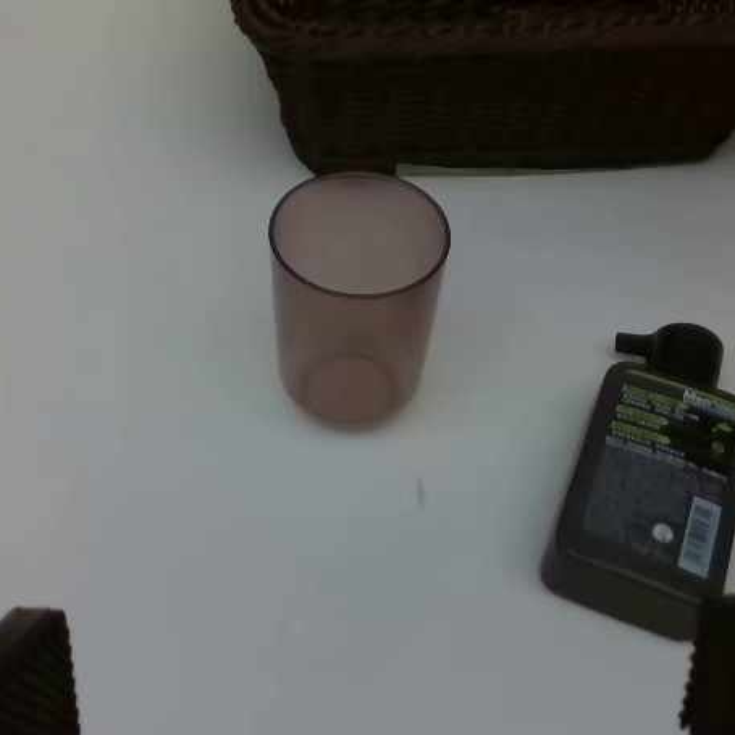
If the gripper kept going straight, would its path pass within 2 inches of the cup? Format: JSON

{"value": true}

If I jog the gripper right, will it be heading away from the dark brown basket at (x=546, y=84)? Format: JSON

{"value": false}

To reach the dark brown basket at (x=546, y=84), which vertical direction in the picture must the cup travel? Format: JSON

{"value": "up"}

